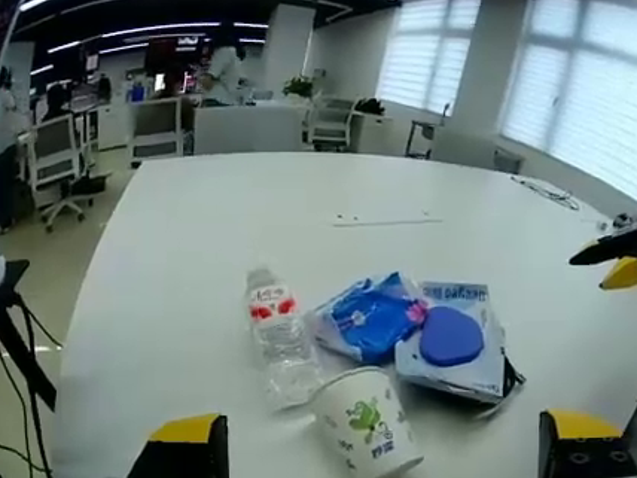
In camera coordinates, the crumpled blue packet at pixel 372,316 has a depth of 0.34 m.
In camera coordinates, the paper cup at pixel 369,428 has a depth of 0.18 m.
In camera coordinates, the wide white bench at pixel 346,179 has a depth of 0.89 m.
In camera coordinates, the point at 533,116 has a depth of 2.22 m.
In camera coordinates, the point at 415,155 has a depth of 3.27 m.
